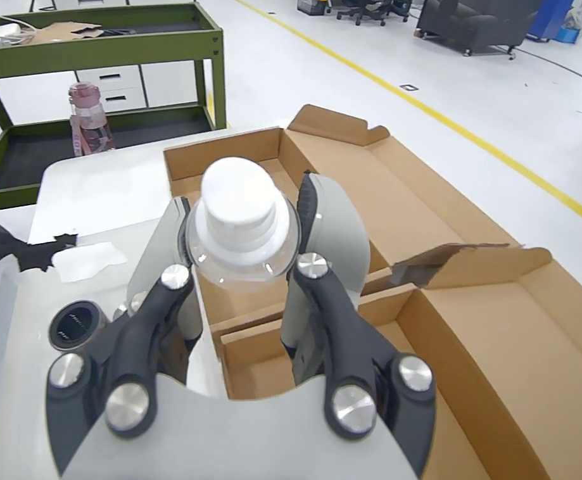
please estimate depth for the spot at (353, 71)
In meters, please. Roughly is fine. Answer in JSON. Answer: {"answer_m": 2.39}
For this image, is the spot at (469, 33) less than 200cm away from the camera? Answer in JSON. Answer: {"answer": false}
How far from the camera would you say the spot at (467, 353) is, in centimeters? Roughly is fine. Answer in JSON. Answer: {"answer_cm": 30}
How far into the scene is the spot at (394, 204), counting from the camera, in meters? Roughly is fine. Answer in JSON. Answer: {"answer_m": 0.47}
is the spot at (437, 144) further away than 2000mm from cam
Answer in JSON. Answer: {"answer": false}
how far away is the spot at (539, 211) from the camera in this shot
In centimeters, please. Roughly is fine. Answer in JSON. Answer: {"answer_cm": 145}
